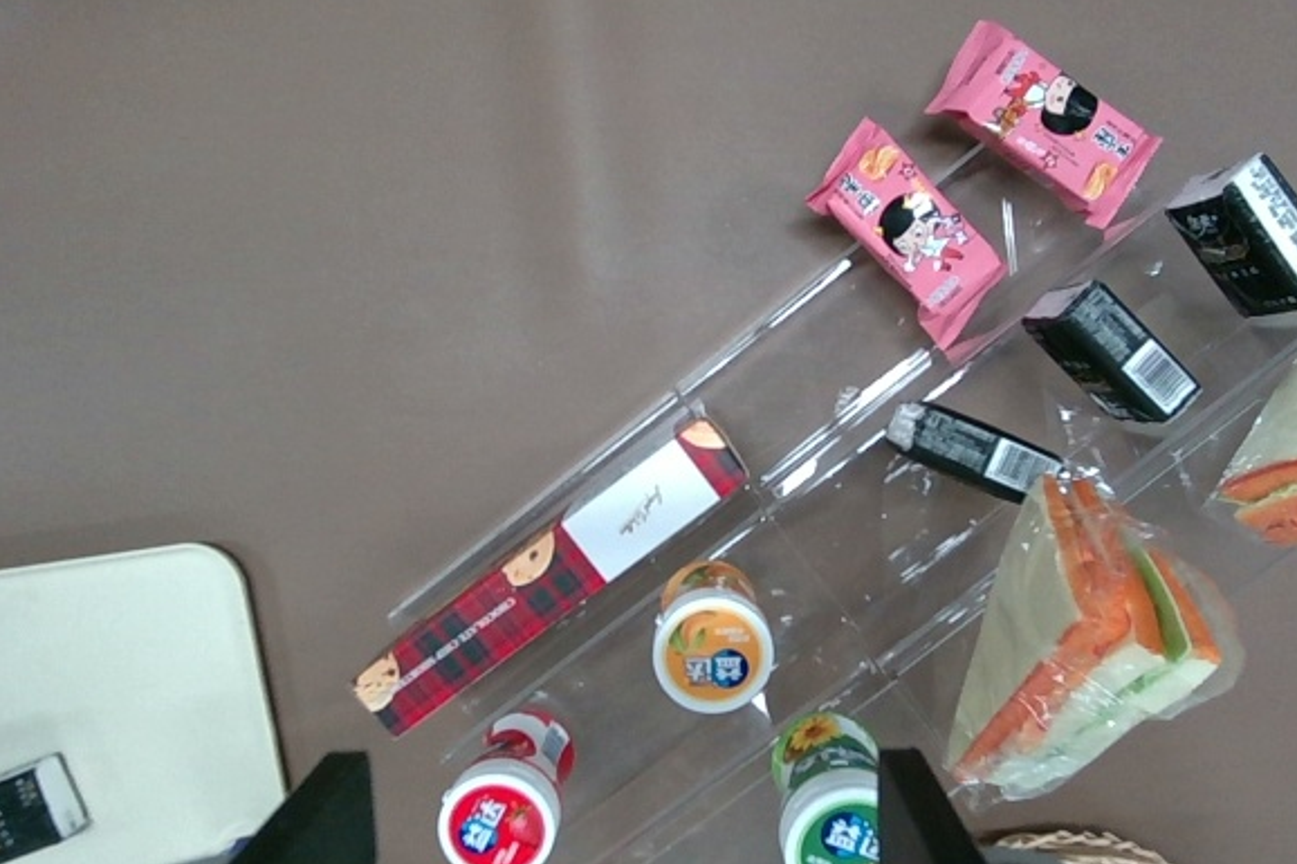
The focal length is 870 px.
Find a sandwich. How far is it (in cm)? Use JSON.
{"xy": [1098, 633], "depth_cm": 31.6}
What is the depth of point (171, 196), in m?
0.54
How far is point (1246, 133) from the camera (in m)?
0.53
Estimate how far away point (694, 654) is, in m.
0.39
